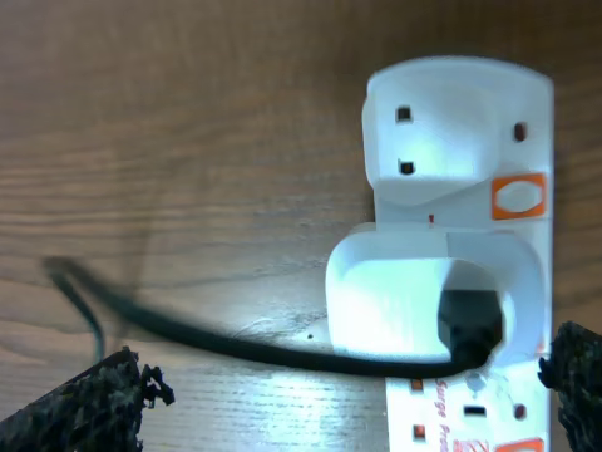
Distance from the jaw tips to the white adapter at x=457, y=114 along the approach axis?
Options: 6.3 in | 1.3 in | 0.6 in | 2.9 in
2.9 in
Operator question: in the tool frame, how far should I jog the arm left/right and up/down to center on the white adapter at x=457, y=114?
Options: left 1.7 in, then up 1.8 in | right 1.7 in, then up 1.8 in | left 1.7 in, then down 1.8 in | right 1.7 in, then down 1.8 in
right 1.7 in, then up 1.8 in
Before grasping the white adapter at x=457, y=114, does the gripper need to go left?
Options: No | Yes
No
